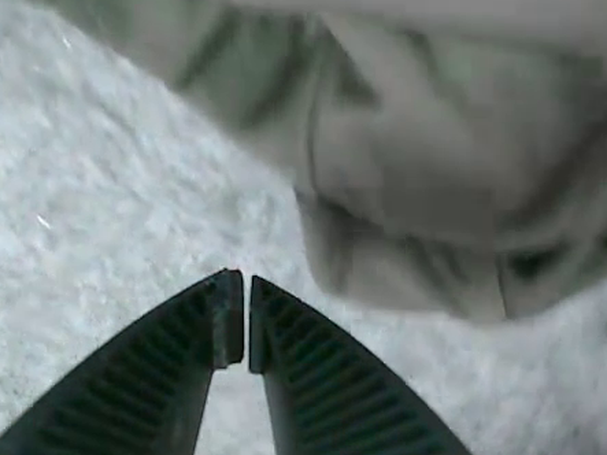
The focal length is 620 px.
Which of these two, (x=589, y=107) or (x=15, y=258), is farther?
(x=15, y=258)

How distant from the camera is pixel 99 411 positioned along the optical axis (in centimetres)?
9.0

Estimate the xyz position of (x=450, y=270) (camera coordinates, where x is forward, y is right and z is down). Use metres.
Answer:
(0.186, 0.044, 0.013)

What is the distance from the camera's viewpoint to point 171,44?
0.512ft

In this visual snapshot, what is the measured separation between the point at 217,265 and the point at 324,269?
32mm

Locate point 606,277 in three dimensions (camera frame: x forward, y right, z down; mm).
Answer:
(190, 91, 15)

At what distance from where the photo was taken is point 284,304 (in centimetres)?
12.3

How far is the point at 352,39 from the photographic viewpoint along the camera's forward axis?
0.514 ft

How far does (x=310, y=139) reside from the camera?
0.549 ft

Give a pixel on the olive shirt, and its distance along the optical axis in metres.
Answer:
(384, 25), 0.155 metres

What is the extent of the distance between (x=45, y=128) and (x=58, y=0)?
0.114 ft

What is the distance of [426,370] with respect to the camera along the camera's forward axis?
0.684 ft

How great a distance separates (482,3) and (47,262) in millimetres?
143

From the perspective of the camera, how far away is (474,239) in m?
0.183

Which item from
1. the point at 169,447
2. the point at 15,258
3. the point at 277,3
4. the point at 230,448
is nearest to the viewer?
the point at 169,447

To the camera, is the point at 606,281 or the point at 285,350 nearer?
the point at 285,350

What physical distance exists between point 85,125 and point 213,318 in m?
0.078

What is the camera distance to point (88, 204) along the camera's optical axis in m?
0.178
